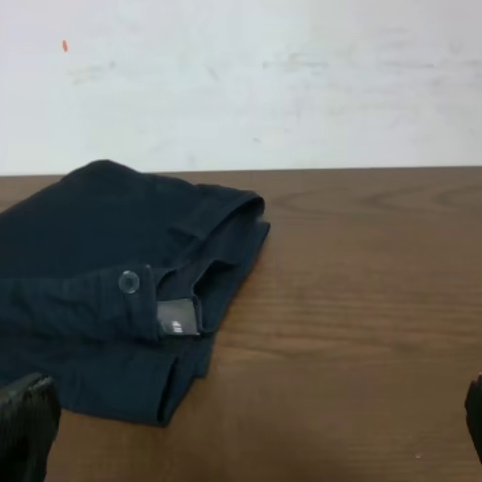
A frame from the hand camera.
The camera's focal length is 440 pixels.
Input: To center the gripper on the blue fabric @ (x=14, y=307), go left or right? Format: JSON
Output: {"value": "left"}
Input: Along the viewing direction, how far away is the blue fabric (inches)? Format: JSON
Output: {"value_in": 11.9}
